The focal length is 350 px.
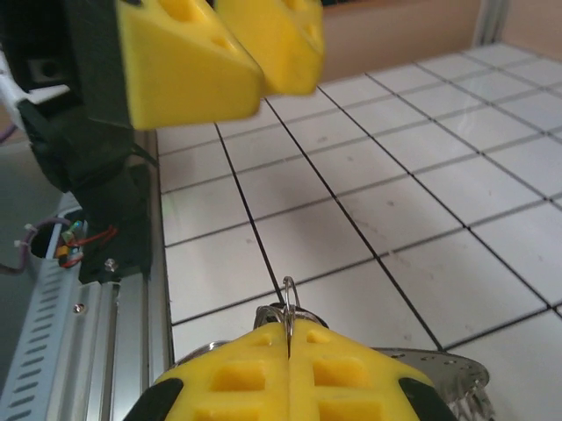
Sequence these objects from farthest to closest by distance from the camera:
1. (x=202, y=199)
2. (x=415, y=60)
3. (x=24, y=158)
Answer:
(x=415, y=60) → (x=24, y=158) → (x=202, y=199)

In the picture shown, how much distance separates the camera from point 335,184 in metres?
0.422

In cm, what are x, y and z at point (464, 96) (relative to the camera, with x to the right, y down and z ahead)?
(29.3, -18.7, 54.7)

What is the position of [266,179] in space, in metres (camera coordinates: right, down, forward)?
(-0.018, -0.045, 0.446)

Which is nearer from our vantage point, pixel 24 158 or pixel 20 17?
pixel 20 17

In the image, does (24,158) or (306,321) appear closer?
(306,321)

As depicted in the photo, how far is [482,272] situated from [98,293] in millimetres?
359

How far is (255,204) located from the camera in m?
0.411

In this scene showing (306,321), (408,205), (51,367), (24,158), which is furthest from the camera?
(24,158)

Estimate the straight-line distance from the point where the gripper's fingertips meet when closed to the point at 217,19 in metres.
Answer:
0.091

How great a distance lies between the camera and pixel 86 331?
12.07 inches

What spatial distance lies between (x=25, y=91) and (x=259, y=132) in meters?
0.417

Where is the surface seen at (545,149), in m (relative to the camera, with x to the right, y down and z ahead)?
(0.328, -0.080, 0.424)

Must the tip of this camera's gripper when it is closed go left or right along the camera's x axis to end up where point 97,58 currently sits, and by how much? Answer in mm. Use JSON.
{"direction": "left", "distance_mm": 56}

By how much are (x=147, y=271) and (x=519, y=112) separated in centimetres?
54.1

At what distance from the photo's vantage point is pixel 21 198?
0.477 metres

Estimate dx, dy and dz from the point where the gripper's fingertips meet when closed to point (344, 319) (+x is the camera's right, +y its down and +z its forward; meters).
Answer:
(0.051, 0.053, 0.195)

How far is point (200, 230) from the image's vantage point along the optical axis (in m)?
0.389

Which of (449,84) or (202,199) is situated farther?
(449,84)

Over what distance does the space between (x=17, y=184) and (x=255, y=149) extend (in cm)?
35.6

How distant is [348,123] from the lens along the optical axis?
0.527m

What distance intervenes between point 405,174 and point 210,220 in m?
0.239

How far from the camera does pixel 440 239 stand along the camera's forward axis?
33.9 cm

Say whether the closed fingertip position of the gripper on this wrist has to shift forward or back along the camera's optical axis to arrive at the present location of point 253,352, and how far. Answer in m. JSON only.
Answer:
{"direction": "back", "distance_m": 0.019}

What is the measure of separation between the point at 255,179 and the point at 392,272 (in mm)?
213

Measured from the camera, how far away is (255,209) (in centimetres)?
40.4

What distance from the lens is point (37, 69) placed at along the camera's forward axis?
129 millimetres
